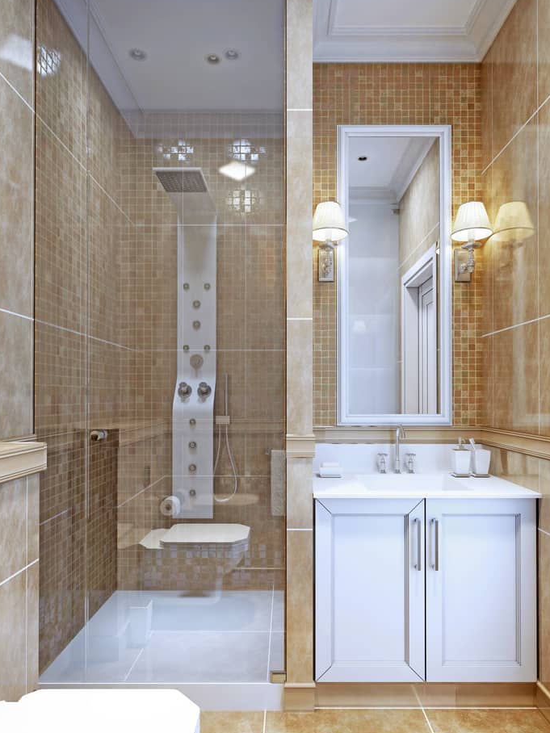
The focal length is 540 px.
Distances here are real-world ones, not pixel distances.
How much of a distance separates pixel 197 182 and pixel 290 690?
74.1 inches

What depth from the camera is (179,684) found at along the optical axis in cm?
196

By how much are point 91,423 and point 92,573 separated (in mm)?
545

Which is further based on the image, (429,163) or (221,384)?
(429,163)

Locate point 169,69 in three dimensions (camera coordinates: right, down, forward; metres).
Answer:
(-0.38, -1.06, 1.98)

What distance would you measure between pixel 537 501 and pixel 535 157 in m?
1.31

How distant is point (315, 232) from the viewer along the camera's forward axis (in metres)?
2.59

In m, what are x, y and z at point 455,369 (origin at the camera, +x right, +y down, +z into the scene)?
(0.87, 0.01, 2.60)

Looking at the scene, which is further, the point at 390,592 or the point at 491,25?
the point at 491,25

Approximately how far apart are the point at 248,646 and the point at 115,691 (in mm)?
796

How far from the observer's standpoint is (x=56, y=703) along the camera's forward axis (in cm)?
122

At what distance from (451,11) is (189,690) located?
2997 millimetres

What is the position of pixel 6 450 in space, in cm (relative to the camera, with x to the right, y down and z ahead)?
(-71, 22, 146)

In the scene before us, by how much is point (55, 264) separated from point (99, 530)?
0.97 m

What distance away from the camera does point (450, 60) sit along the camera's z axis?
8.60 feet

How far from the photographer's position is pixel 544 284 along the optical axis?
6.57 feet

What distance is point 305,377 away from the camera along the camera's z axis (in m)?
1.98

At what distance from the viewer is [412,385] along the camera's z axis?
8.46ft

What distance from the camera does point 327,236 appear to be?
2.58 meters

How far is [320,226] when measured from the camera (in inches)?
101

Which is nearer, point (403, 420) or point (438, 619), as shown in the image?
point (438, 619)
